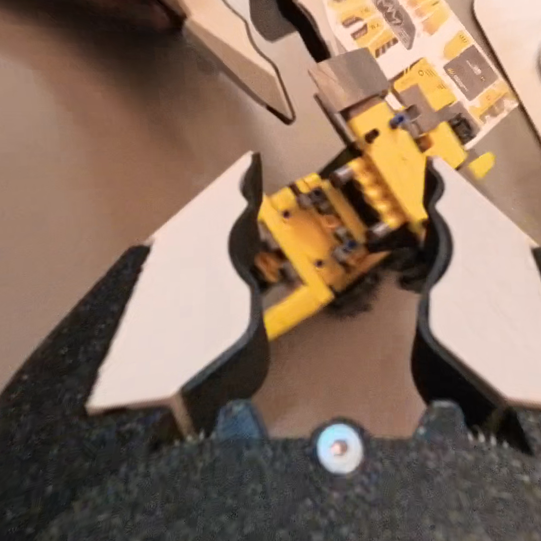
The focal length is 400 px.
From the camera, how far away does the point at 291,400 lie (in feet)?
0.93

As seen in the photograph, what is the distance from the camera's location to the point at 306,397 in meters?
0.29

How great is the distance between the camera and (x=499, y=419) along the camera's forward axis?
64 millimetres

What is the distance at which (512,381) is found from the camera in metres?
0.06

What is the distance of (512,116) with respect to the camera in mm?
326

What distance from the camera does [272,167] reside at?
29.1 centimetres

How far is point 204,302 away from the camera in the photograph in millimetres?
84

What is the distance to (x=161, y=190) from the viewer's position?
0.28 metres

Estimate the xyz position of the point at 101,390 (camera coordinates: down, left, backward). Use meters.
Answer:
(0.017, 0.025, -0.074)

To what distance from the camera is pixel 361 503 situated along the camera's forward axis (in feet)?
0.17
